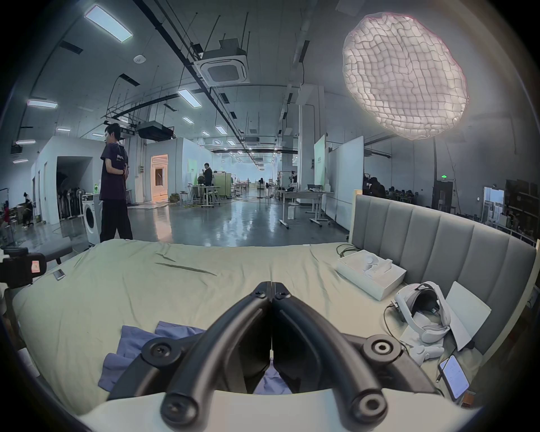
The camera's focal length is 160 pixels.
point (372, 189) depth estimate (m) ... 3.4
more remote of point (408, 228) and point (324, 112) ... point (324, 112)
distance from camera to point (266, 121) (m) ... 6.9
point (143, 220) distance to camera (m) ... 3.5
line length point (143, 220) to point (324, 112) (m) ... 7.2
